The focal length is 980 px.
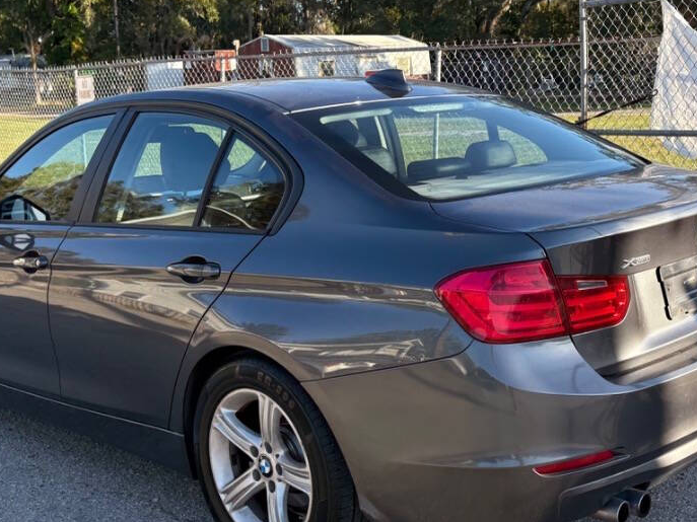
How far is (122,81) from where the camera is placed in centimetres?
1519

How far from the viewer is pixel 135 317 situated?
3636 mm

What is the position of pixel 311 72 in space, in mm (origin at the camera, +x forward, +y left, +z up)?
(29312, 1067, 5631)

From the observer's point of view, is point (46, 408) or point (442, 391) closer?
point (442, 391)

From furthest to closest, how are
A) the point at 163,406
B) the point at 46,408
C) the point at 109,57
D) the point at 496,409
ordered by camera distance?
1. the point at 109,57
2. the point at 46,408
3. the point at 163,406
4. the point at 496,409

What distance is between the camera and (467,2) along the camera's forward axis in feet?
149

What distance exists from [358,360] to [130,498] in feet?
5.32

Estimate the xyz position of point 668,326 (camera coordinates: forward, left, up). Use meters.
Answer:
(2.95, -0.99, -0.20)

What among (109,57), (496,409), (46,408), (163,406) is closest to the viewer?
(496,409)

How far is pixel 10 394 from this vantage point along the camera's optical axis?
176 inches

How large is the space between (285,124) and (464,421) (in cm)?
130

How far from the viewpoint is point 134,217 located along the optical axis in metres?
3.85

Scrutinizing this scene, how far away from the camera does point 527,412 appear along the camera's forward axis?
2.64 meters

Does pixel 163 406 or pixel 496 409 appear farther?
pixel 163 406

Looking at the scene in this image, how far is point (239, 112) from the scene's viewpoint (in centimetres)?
359

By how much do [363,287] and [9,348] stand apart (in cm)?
212

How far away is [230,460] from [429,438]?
0.96m

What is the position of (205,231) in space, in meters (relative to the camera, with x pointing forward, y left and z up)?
(3.49, 0.49, 0.10)

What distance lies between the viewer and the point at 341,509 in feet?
10.0

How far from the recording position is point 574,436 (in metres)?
2.67

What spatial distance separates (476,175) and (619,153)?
2.69ft

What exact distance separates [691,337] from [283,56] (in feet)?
21.1

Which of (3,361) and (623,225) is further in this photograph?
(3,361)
